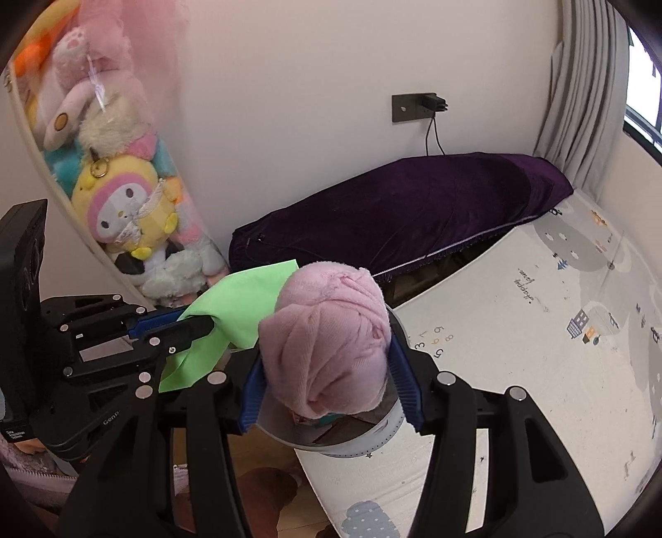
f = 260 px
Check whether the width of the pink balled cloth at [325, 340] is under 0.9 in. -> no
Guess how far the purple cloth at [405, 213] is from the lens. (Unit: inches) A rough figure will do. -> 24 in
I'd like the distance from the camera to the pink balled cloth at [325, 340]. (Unit: inches) A rough figure will do. -> 3 in
